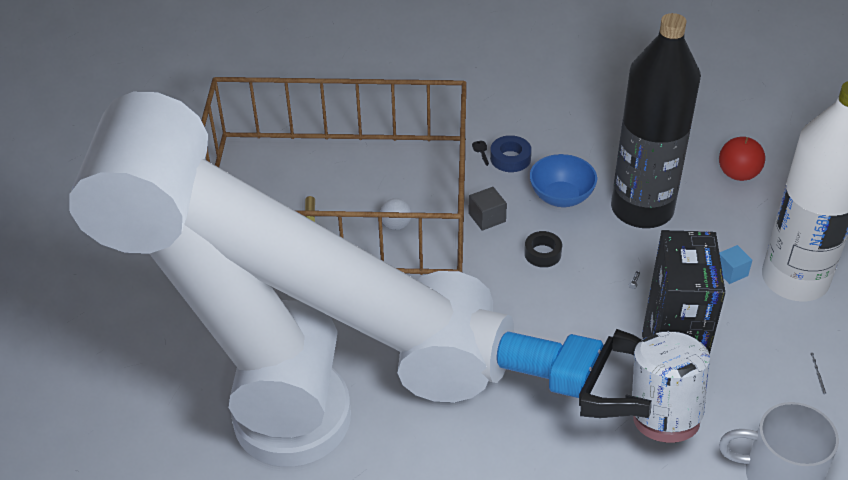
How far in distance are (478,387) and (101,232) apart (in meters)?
0.481

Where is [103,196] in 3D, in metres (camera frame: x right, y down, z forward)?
(-0.290, -0.039, 1.058)

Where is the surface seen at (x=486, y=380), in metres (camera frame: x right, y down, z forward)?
(0.072, 0.161, 1.340)

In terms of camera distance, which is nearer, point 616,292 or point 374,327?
point 374,327

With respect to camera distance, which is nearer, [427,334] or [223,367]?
[427,334]

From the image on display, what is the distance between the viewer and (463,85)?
1.642m

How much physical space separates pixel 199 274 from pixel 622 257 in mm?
634

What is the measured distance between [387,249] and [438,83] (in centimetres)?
25.5

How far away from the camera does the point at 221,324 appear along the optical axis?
120.5 centimetres

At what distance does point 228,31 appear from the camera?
1929 millimetres

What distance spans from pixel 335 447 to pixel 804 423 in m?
0.531

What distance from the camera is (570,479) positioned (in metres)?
1.321

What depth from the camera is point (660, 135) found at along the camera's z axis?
1478 mm

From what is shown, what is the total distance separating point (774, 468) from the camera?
49.48 inches

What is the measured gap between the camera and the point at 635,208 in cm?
157.6

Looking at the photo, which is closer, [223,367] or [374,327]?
[374,327]

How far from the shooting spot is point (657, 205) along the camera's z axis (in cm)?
156.7
